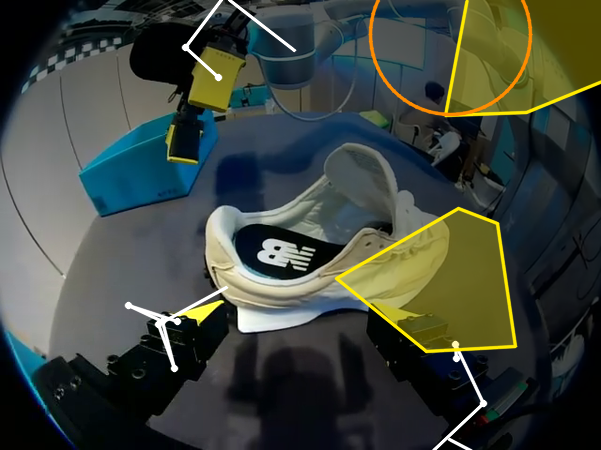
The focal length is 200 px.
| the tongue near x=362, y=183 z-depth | 16cm |
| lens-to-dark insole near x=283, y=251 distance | 17cm |
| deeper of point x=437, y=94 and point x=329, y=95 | Point x=329, y=95 |
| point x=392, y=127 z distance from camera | 163cm |
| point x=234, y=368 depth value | 15cm |
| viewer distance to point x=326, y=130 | 63cm |
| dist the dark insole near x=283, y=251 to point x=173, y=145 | 12cm |
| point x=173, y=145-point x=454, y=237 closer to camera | Point x=173, y=145 |
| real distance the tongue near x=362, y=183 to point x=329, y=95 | 219cm |
